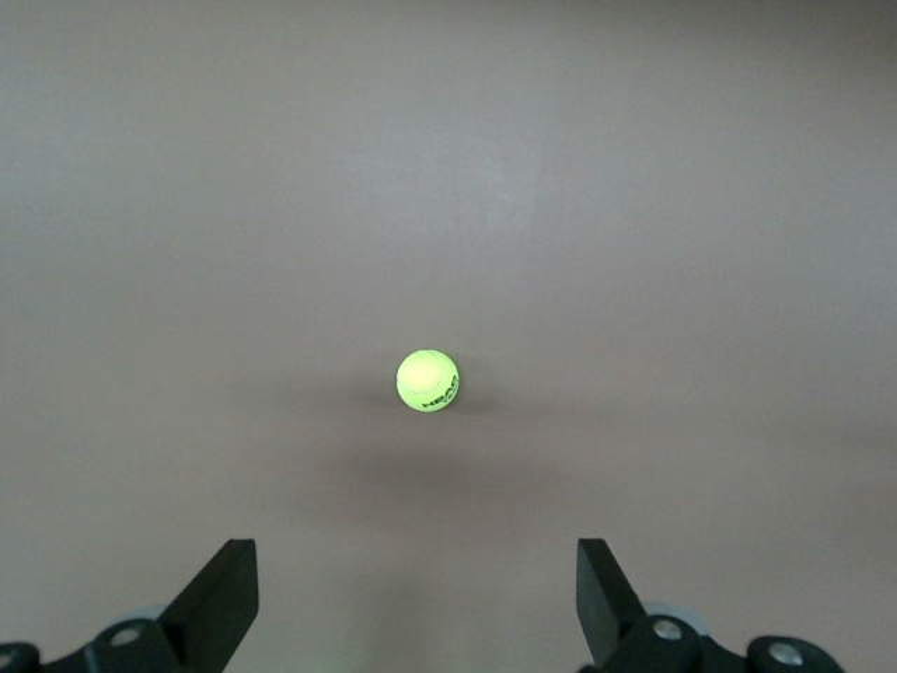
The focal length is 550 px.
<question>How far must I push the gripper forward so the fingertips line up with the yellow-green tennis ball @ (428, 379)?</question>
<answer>roughly 39.8 cm</answer>
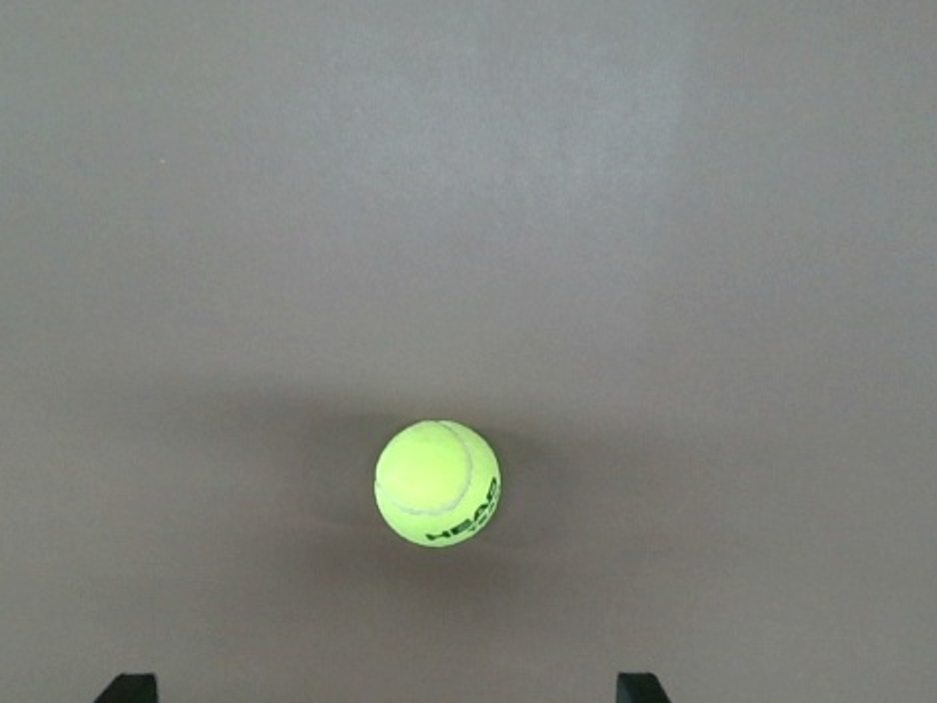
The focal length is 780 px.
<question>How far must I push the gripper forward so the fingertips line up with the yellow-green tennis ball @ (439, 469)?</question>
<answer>roughly 22.9 cm</answer>
